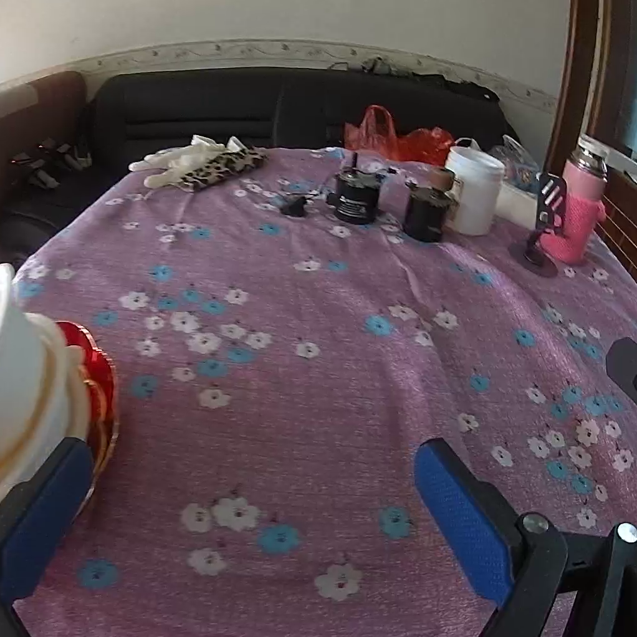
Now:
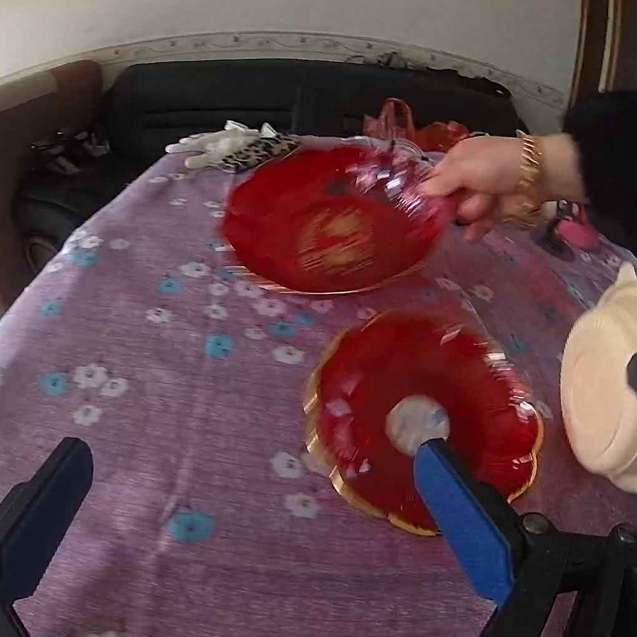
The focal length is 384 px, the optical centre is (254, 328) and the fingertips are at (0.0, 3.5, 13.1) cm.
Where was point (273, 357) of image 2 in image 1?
[197, 400]
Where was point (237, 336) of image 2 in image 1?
[164, 377]
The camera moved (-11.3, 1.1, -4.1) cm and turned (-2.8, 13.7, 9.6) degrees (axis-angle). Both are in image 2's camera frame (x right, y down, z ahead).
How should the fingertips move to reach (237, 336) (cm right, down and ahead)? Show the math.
Same point in image 1: (164, 377)
Lens distortion: small
With the camera's turn undone = (164, 377) rotated by (2.8, -13.7, -9.6) degrees = (70, 385)
Parallax in x = 70 - 237 = -167 px
Pixels from centre = 70 - 254 = -184 px
Depth = (focal length * move right - pixels from centre * move ahead) / parallax = (384 * (-11.3) - (-184) * (-4.1)) / (-167) = (-4339.2 - 754.4) / (-167) = -5093.6 / (-167) = 30.5 cm
Right of the camera = (x - centre x) * depth / focal length = (237 - 254) * 30.5 / 384 = -1.4 cm
Down from the camera = (y - centre y) * depth / focal length = (336 - 328) * 30.5 / 384 = 0.6 cm
From the fingertips = (right, down, depth) - fingertips = (-1.4, 0.6, 30.5) - (0.0, 3.5, 13.1) = (-1.4, -2.9, 17.4) cm
If I closed now, would that point be between the fingertips? no
